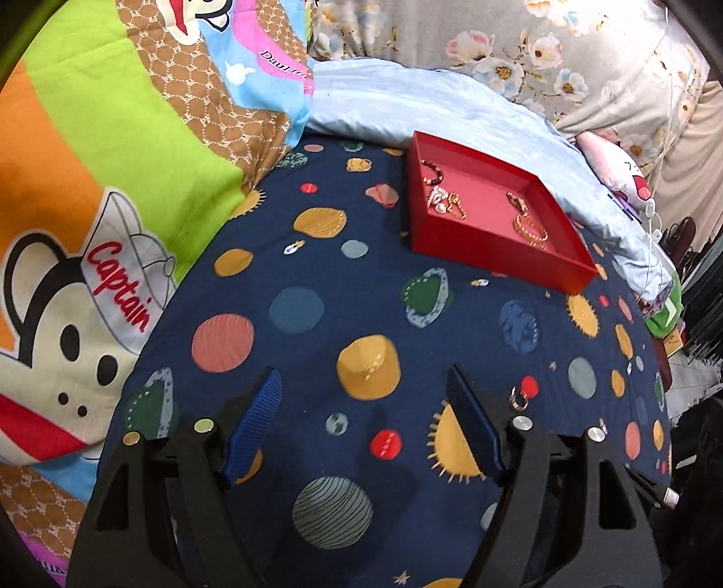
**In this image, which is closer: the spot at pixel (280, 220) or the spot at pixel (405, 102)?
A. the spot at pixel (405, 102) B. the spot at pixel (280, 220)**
B

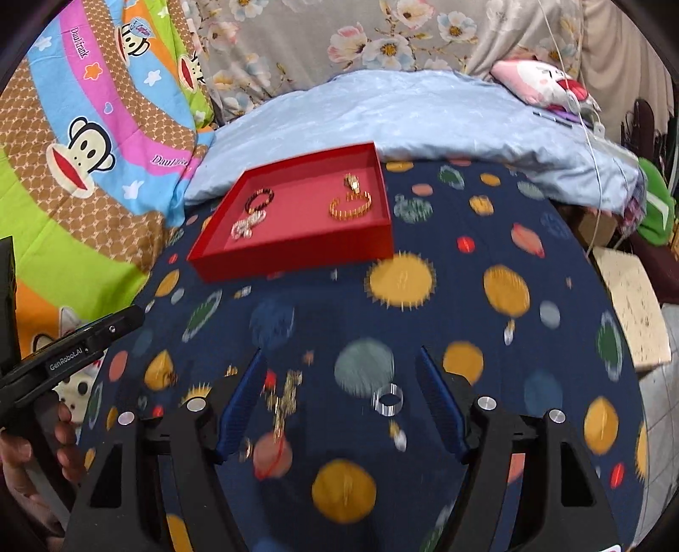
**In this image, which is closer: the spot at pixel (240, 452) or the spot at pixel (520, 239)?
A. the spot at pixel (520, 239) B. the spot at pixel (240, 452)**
B

